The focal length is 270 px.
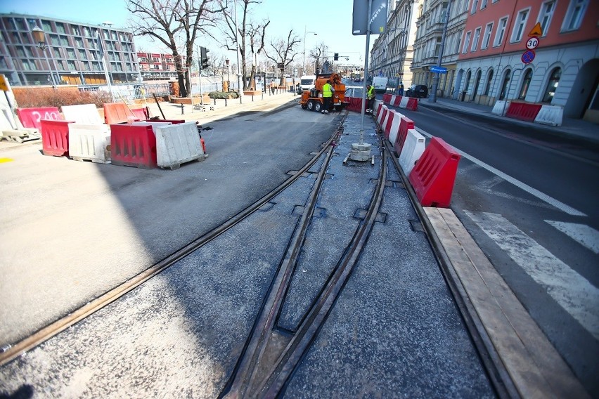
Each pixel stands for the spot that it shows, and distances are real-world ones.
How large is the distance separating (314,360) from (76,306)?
2.32 metres

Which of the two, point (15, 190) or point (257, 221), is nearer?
point (257, 221)

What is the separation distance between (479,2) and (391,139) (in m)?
28.9

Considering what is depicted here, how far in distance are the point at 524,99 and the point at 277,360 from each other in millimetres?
26773

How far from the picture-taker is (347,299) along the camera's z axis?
2715 millimetres

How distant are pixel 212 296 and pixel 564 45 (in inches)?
972

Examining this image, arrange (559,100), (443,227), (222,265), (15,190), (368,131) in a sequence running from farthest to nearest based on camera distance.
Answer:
(559,100) → (368,131) → (15,190) → (443,227) → (222,265)

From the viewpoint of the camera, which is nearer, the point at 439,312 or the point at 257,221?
the point at 439,312

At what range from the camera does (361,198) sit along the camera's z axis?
5.06 m

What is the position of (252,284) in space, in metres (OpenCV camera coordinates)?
(-0.51, 0.90, 2.91)

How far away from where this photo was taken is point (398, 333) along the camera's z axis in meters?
2.36

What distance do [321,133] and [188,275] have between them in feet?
29.8

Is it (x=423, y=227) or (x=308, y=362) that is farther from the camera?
(x=423, y=227)

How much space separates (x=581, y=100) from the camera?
16.4m

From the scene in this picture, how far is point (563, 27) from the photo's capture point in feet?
56.3

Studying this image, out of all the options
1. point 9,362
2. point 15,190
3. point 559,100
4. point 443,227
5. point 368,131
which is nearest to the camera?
point 9,362

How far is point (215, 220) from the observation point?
424 centimetres

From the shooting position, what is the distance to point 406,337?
2.32m

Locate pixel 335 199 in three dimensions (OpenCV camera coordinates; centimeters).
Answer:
(65, -1, 504)

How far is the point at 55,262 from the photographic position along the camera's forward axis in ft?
10.6

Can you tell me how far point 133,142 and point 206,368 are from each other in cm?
637

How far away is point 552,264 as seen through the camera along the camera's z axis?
10.7ft

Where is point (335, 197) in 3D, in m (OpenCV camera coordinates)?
(0.67, -0.05, 5.12)
